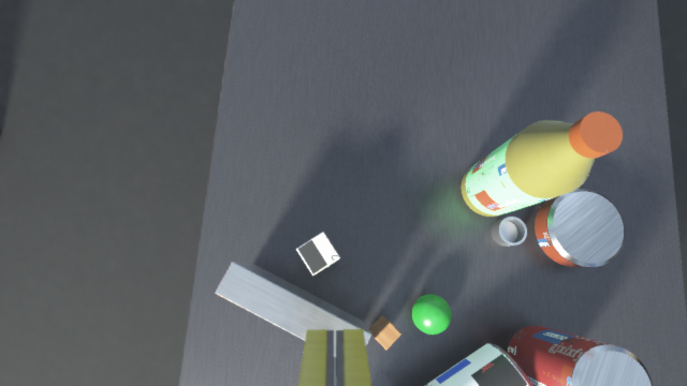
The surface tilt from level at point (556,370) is 90°.
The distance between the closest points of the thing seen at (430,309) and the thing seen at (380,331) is 2.1 cm.
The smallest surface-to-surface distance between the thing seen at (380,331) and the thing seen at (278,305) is 1.1 cm.
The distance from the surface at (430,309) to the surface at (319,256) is 13.1 cm.
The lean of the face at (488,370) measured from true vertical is 41°.
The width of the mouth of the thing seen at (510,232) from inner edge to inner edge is 2.6 cm.
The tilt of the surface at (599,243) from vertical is 90°.
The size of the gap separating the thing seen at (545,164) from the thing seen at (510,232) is 0.5 cm.
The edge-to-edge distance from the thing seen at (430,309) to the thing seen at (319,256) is 9.2 cm.
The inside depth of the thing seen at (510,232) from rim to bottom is 1.6 cm.
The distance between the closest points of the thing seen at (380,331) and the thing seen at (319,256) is 7.6 cm.
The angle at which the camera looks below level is 79°.
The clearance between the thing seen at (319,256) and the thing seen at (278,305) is 2.0 cm.
